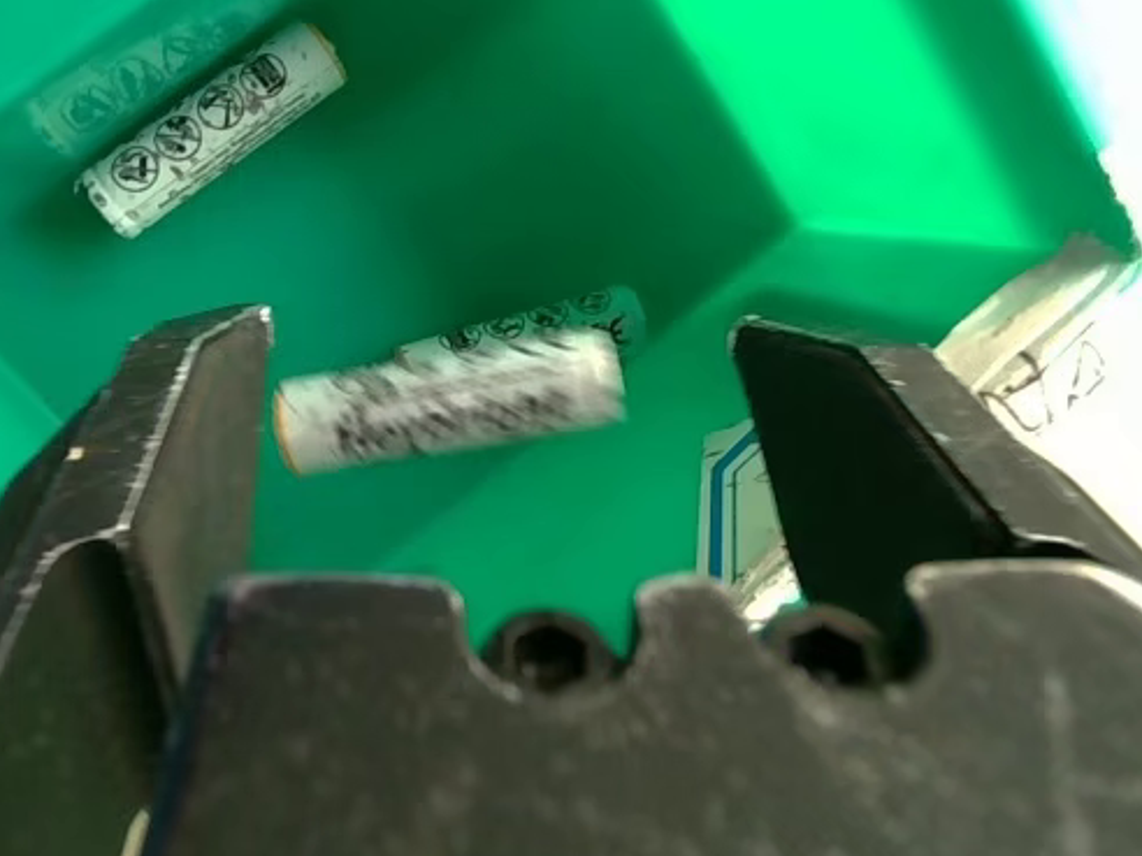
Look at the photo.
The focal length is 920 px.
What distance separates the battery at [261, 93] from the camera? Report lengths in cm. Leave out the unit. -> 18
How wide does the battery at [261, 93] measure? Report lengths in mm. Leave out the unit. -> 15
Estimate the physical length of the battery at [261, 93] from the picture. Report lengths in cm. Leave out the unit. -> 5
